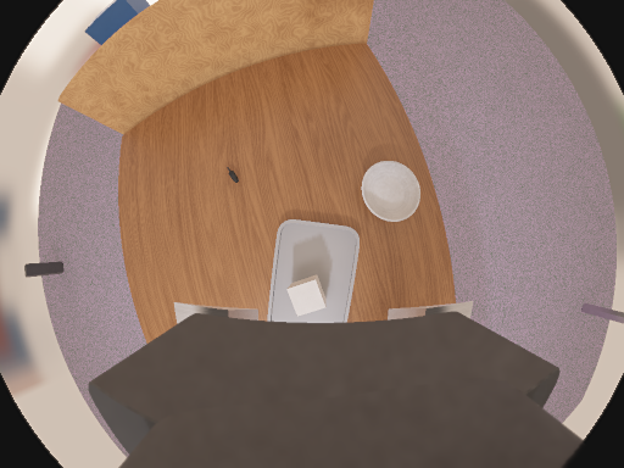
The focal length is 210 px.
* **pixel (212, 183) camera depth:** 36 cm
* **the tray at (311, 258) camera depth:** 34 cm
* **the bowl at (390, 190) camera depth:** 33 cm
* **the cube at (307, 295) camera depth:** 30 cm
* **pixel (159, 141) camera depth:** 38 cm
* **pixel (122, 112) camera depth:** 33 cm
